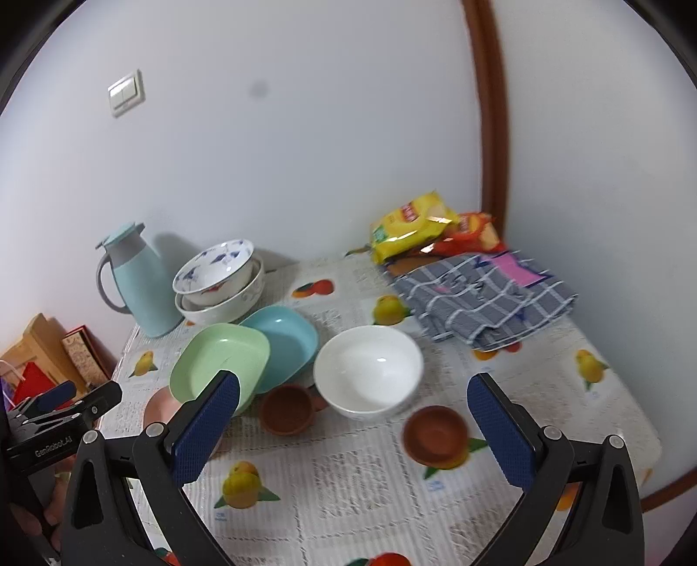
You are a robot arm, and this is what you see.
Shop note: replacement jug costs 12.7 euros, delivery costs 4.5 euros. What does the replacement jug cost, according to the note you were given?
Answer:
12.7 euros
Can you tell me whether the white bowl at [368, 370] or the point at [257, 313] is closer to the camera?
Answer:
the white bowl at [368, 370]
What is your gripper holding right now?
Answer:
Nothing, it's open and empty.
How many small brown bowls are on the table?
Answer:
There are two small brown bowls.
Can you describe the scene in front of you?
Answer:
I'm looking at a table against a pale wall, covered with a cloth that has a fruit and printed-text pattern. On it are assorted bowls and plates, a light blue jug, a folded checked cloth, and yellow and orange-red snack bags. My open gripper is at the bottom of the view, and part of another robot gripper shows at the left edge.
